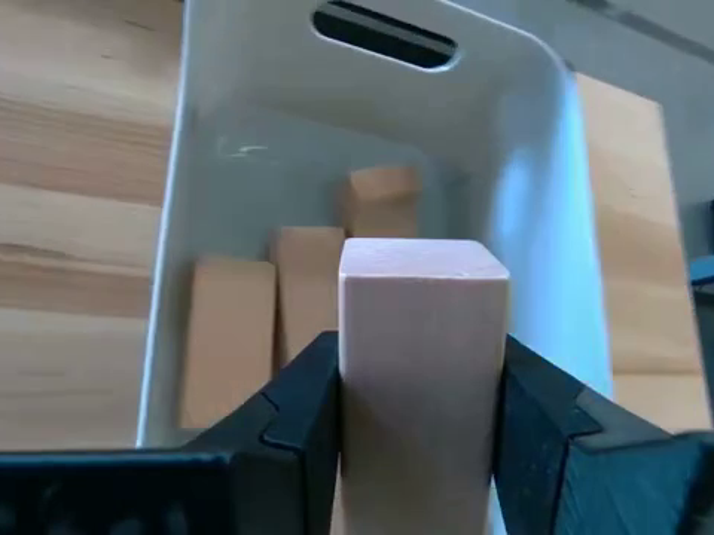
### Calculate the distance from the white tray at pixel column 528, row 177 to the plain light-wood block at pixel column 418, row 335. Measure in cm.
14 cm.

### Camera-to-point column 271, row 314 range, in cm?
19 cm.

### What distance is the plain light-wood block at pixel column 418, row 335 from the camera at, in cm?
8 cm.

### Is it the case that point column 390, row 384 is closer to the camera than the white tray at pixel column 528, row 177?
Yes.

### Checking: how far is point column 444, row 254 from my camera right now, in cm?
9 cm.

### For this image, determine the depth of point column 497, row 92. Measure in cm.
21 cm.

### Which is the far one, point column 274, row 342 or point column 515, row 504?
Point column 274, row 342.

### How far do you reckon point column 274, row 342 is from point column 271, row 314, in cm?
1 cm.

